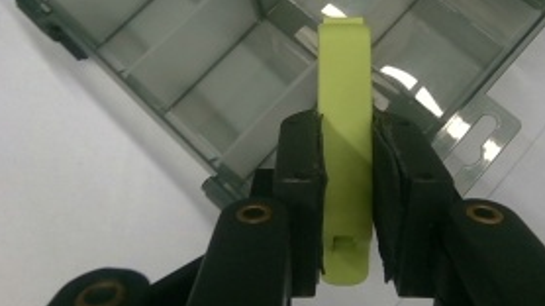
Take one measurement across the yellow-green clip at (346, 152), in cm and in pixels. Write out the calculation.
Physical size ≈ 5.8 cm
Opposite edges: (346, 18), (346, 285)
Size in the image = 285 - 18 = 267 px
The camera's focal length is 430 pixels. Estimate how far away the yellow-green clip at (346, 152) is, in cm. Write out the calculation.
Distance = focal length × physical size / size in the image = 430 × 5.8 / 267 = 9.3 cm
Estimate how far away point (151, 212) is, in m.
0.183
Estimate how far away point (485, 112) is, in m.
0.149
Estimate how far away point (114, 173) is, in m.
0.189
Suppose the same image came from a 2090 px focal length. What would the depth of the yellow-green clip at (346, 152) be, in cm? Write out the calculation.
Distance = focal length × physical size / size in the image = 2090 × 5.8 / 267 = 45.4 cm
